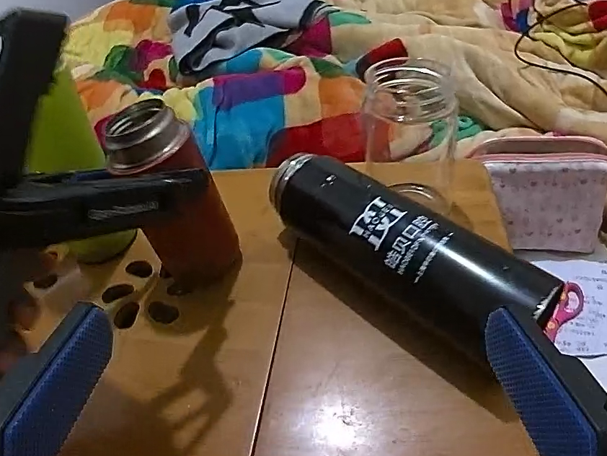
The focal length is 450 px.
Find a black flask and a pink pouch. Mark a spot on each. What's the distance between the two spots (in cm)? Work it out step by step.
Black flask: at (413, 254), depth ≈ 23.5 cm
Pink pouch: at (550, 196), depth ≈ 45.7 cm
Offset in the image plane ≈ 23.2 cm
Depth offset = 45.7 - 23.5 = 22.2 cm
Total distance = √(offset in the image plane² + depth offset²) = √(23.2² + 22.2²) = 32.1 cm
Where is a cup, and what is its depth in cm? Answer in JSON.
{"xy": [200, 242], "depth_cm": 30.2}
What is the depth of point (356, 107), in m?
0.61
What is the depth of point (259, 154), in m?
0.60
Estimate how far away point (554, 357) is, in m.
0.09
